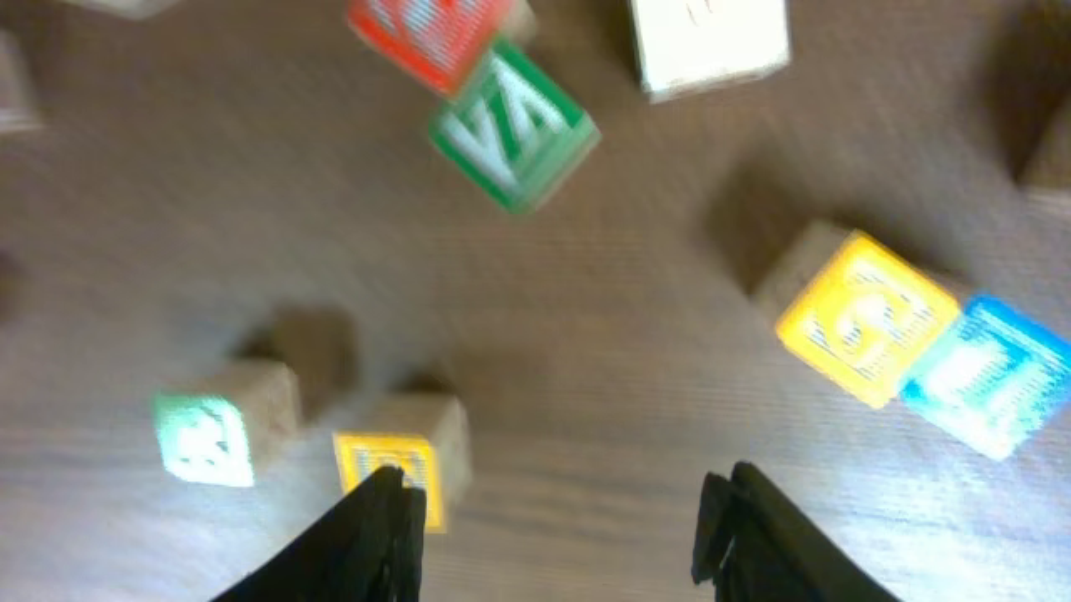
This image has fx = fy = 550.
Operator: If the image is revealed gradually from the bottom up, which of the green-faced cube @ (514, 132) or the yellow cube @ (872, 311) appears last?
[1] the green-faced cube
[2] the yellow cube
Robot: 1
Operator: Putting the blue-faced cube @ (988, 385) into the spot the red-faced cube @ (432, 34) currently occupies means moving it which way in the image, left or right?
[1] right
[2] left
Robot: 2
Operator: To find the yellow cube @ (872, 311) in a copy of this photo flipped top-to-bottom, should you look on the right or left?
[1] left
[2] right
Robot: 2
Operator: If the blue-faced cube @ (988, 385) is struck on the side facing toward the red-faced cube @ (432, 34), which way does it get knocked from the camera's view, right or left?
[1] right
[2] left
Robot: 1
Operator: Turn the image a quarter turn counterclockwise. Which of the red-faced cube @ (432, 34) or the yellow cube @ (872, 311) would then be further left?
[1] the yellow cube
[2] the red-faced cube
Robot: 2
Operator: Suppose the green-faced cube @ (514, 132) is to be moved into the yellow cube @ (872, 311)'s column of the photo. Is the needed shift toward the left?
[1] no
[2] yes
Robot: 1
